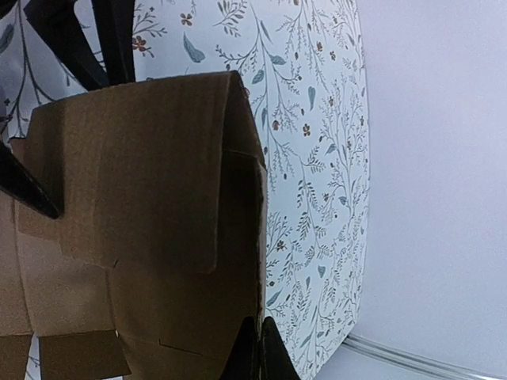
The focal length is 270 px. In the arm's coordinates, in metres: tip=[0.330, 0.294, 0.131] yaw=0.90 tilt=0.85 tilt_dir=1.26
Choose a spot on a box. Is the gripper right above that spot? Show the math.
Box: pixel (139, 284)
Going straight down, the gripper lands at: (189, 286)
Gap right in the picture ≈ -0.015 m
Gap up in the picture ≈ -0.007 m
Picture right, in the arm's axes = (cos(yaw), sin(yaw)) = (cos(0.90), sin(0.90)) = (0.622, 0.783)
Picture up, in the arm's axes = (-sin(yaw), cos(yaw)) = (-0.783, 0.622)
Move = gap right * picture right + gap up * picture up = -0.015 * (0.622, 0.783) + (-0.007) * (-0.783, 0.622) = (-0.004, -0.016) m
New position = tip + move = (0.330, 0.294) + (-0.004, -0.016) = (0.326, 0.278) m
Distance to move = sqrt((-0.004)^2 + (-0.016)^2) = 0.016 m
Lined up (within 0.02 m)? 0.016 < 0.02, so yes
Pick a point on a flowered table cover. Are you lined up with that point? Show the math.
Flowered table cover: pixel (296, 53)
Going straight down, the gripper lands at: (189, 286)
Gap right in the picture ≈ 0.207 m
Gap up in the picture ≈ 0.178 m
Picture right, in the arm's axes = (cos(yaw), sin(yaw)) = (cos(0.90), sin(0.90)) = (0.622, 0.783)
Picture up, in the arm's axes = (-sin(yaw), cos(yaw)) = (-0.783, 0.622)
Move = gap right * picture right + gap up * picture up = 0.207 * (0.622, 0.783) + 0.178 * (-0.783, 0.622) = (-0.011, 0.273) m
New position = tip + move = (0.330, 0.294) + (-0.011, 0.273) = (0.319, 0.567) m
Distance to move = sqrt((-0.011)^2 + 0.273^2) = 0.273 m
Lined up (within 0.02 m)? 0.273 >= 0.02, so no
